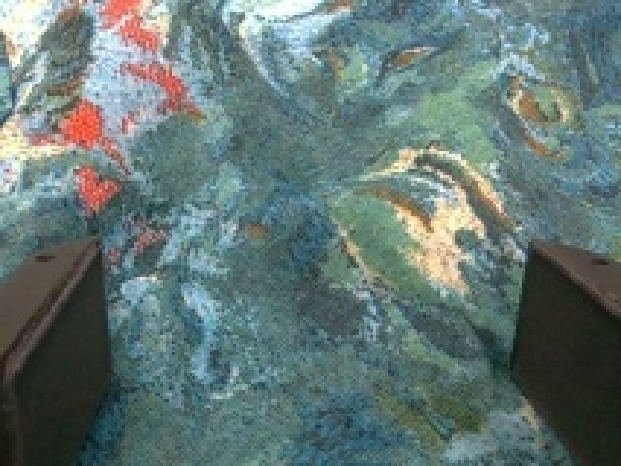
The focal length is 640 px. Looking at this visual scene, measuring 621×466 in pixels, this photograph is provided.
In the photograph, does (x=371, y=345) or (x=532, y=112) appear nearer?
(x=371, y=345)

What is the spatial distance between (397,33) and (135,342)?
0.09 metres

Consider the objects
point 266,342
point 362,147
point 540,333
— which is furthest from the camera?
point 362,147

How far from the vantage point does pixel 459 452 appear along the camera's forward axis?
10.0cm

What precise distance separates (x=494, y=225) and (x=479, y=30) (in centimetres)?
5.3

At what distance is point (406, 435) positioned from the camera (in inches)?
3.98

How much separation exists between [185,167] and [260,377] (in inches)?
1.79

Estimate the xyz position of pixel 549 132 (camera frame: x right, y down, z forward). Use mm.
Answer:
(49, -21, 134)

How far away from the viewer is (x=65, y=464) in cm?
7.3

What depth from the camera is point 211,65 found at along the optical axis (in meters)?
0.14

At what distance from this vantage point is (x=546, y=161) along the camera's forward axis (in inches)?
5.15

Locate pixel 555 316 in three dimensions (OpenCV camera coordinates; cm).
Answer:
(3.1, 1.1, 8.4)

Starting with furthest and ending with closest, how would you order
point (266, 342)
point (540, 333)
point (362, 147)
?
1. point (362, 147)
2. point (266, 342)
3. point (540, 333)

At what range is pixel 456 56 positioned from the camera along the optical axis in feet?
0.47

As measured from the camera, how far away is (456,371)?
10.7 cm

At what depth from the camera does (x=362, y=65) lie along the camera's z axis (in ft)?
0.47

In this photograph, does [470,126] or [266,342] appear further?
[470,126]

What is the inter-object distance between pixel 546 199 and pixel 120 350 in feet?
0.28

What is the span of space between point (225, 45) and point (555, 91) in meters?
0.07

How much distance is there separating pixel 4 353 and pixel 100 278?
0.03 metres

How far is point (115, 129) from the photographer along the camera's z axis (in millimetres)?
122

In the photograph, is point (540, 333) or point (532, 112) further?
point (532, 112)

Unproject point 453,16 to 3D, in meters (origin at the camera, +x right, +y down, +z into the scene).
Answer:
(0.033, -0.050, 0.151)
